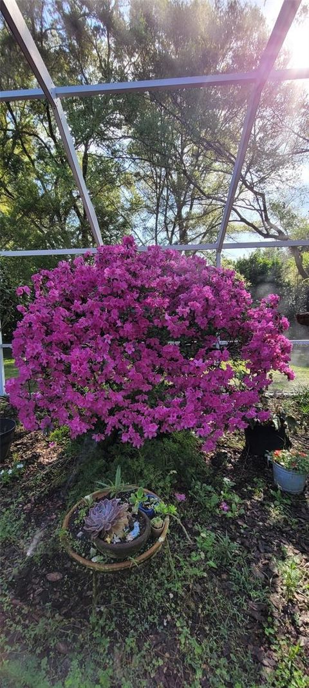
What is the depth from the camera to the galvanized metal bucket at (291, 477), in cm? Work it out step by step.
Edge pixels: (272, 471), (305, 485)
True span across the view ≈ 23.0 cm
Span in the image = √((305 - 272)² + (485 - 471)²) = 36 px
Focal length ≈ 300 px
Distance from the camera = focal length × true span / span in the image = 300 × 23.0 / 36 = 191.7 cm
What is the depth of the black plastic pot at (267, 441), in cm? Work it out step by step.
Edge pixels: (245, 442), (290, 442)
True span across the view ≈ 34.7 cm
Span in the image = 290 - 245 = 45 px
Distance from the camera = focal length × true span / span in the image = 300 × 34.7 / 45 = 231.3 cm
